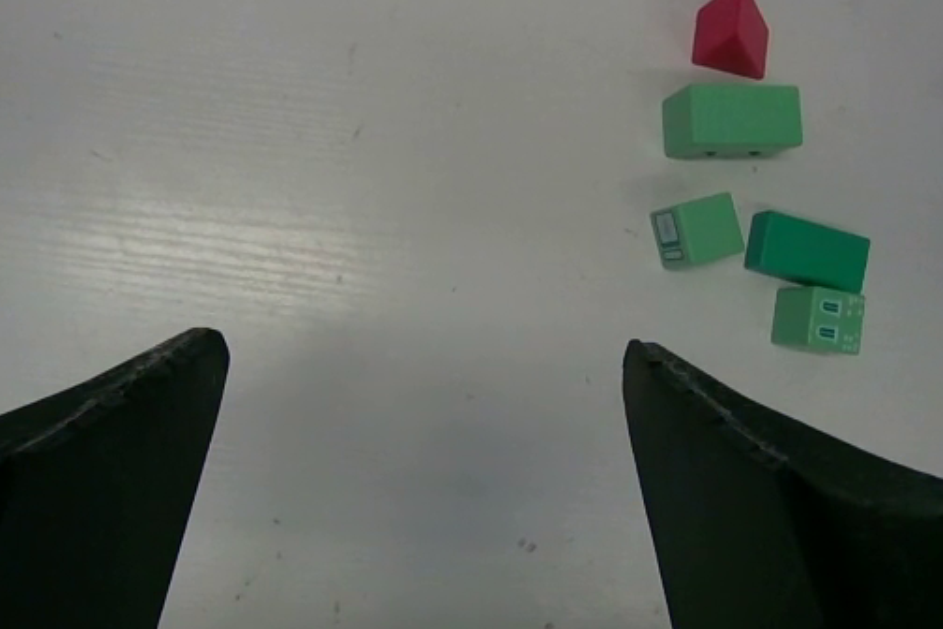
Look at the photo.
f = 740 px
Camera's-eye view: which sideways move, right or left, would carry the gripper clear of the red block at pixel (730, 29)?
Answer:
left
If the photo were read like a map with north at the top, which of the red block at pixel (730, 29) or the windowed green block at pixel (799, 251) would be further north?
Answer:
the red block
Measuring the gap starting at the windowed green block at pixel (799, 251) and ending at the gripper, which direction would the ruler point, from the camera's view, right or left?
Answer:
left
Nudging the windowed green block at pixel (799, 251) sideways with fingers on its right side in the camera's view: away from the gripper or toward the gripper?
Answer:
toward the gripper
